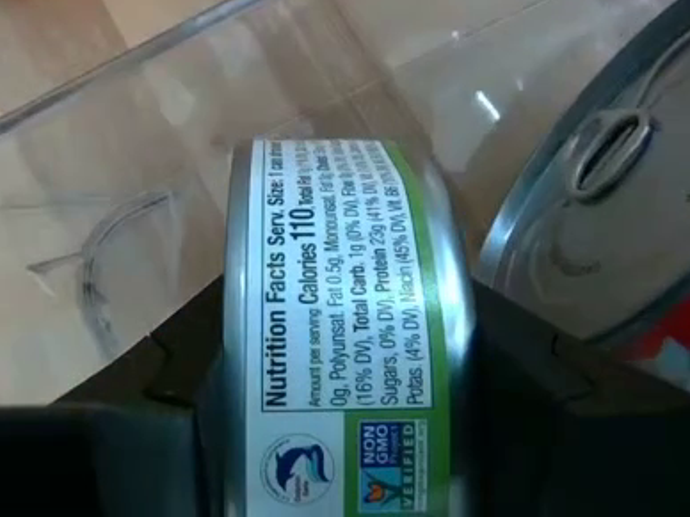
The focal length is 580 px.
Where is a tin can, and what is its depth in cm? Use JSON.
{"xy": [349, 311], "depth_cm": 7.2}
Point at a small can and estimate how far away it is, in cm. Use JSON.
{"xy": [676, 238], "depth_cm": 8.3}
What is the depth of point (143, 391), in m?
0.060
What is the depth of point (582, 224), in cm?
10.8
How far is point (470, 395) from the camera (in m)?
0.072
